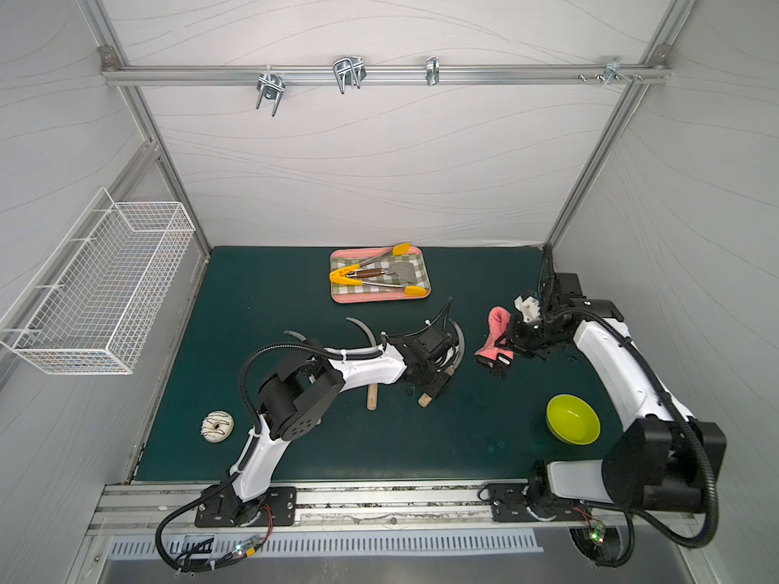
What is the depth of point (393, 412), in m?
0.880
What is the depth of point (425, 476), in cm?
79.0
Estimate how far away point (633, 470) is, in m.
0.431
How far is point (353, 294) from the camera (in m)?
1.095
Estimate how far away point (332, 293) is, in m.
1.101
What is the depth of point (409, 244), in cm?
123.2
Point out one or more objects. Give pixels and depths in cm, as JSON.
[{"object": "lime green bowl", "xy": [572, 420], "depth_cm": 86.6}, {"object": "small metal spatula", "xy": [406, 271], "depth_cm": 116.7}, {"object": "yellow tipped metal tongs", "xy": [339, 276], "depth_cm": 111.6}, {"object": "pink checkered tray", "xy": [369, 273], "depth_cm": 113.4}]
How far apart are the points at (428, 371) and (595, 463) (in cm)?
32.8
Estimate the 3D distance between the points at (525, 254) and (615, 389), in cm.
84.6
